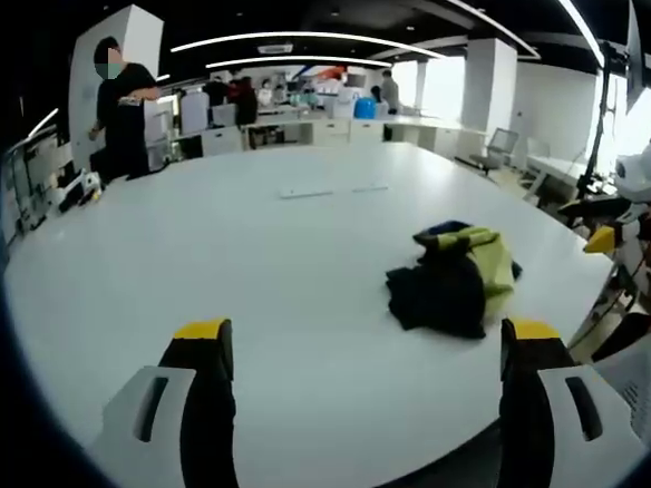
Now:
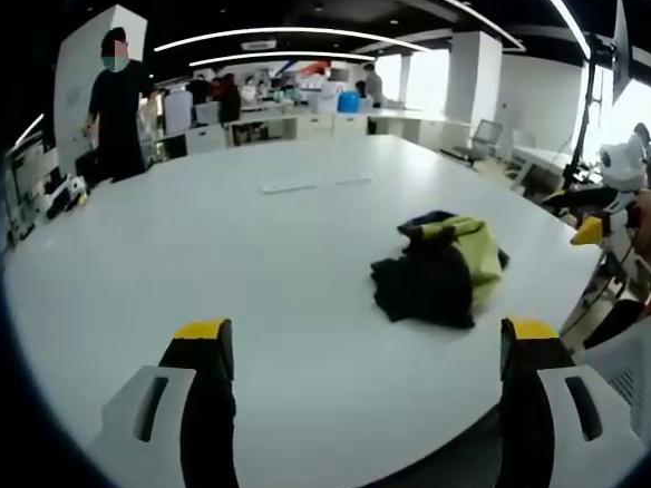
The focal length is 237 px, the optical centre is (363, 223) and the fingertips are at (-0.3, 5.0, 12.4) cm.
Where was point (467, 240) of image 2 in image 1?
[482, 250]
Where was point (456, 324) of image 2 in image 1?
[468, 335]
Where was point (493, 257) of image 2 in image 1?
[506, 269]
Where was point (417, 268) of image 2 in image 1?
[431, 278]
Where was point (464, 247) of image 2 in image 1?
[478, 258]
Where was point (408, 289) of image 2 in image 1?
[422, 298]
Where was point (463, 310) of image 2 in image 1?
[475, 321]
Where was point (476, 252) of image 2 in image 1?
[490, 263]
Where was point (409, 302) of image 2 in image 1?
[423, 311]
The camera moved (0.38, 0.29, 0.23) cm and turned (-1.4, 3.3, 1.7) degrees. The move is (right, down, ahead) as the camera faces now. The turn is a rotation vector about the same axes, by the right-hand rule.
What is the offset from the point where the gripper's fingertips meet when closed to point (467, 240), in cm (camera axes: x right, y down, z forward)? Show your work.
Same point in image 1: (482, 250)
Lens distortion: small
Corrected for the turn = (482, 250) rotated by (1.4, -3.3, -1.7) degrees = (466, 240)
Disparity in x = 466 − 467 = -1 px, too small to triangulate
Depth by eye ≈ 31.5 cm
Right of the camera ≈ 14.9 cm
Down from the camera ≈ 2.4 cm
Offset = (right, down, depth) − fingertips = (14.9, 2.4, 31.5) − (-0.3, 5.0, 12.4) = (15.2, -2.6, 19.1) cm
Is that point where the fingertips would close? no
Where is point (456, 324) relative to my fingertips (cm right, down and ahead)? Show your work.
Same point in image 1: (468, 335)
Lens distortion: too large to triangulate
Depth by eye ≈ 26.1 cm
Right of the camera ≈ 11.6 cm
Down from the camera ≈ 12.7 cm
Offset = (right, down, depth) − fingertips = (11.6, 12.7, 26.1) − (-0.3, 5.0, 12.4) = (11.9, 7.7, 13.7) cm
Is that point where the fingertips would close? no
